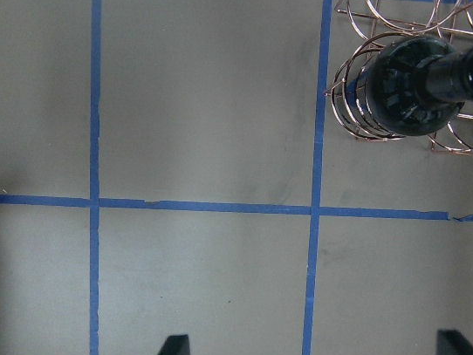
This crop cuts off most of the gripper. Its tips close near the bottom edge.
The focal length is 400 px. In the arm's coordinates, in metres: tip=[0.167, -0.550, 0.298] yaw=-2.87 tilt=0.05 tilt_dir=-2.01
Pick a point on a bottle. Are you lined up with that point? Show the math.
Bottle: pixel (413, 87)
Spot straight below the gripper: (282, 230)
Error right in the picture ≈ 0.080 m
Error up in the picture ≈ 0.120 m
Picture right, in the arm's axes = (cos(yaw), sin(yaw)) = (cos(-2.87), sin(-2.87)) = (-0.963, -0.268)
Picture up, in the arm's axes = (-sin(yaw), cos(yaw)) = (0.268, -0.963)
Move = error right · picture right + error up · picture up = 0.080 · (-0.963, -0.268) + 0.120 · (0.268, -0.963) = (-0.045, -0.137) m
New position = tip + move = (0.167, -0.550) + (-0.045, -0.137) = (0.122, -0.687) m
Distance to move = √((-0.045)² + (-0.137)²) = 0.144 m
Lined up (within 0.02 m)? 0.144 ≥ 0.02, so no
